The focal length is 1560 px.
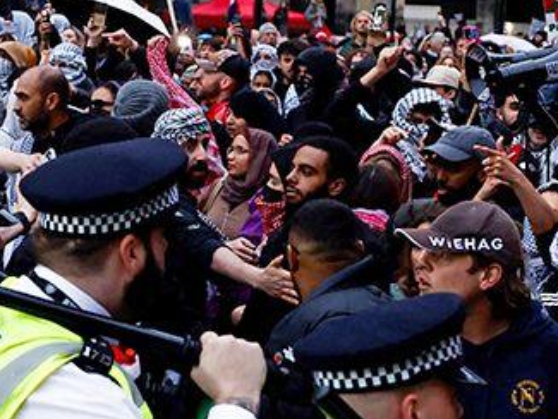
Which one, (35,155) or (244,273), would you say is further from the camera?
(35,155)

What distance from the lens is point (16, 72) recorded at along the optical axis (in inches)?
508

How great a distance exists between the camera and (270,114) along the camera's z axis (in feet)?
34.7

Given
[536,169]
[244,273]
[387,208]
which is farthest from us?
[536,169]

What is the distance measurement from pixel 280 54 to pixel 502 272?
46.5 ft

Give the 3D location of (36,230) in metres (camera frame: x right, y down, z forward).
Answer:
(-0.55, 0.05, 3.52)

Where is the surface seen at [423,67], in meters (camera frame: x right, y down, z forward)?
(1.70, -1.67, 18.71)

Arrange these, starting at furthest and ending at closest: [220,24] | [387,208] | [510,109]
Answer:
[220,24], [510,109], [387,208]

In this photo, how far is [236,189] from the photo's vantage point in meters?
8.10

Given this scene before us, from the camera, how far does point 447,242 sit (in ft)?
15.8

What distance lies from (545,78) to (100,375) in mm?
7339

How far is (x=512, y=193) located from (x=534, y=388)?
2.75m

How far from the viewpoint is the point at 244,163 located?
8183mm

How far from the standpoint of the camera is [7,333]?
10.7 feet

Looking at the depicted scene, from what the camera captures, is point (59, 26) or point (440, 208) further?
point (59, 26)

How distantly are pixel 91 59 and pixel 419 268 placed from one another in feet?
37.7

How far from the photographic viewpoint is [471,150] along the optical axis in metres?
7.24

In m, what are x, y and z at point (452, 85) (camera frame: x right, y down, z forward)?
(1.15, -0.83, 10.57)

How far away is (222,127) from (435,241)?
572 centimetres

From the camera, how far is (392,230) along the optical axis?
240 inches

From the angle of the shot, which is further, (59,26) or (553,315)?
(59,26)

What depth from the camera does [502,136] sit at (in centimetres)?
1009

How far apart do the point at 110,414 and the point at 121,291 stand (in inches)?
15.8
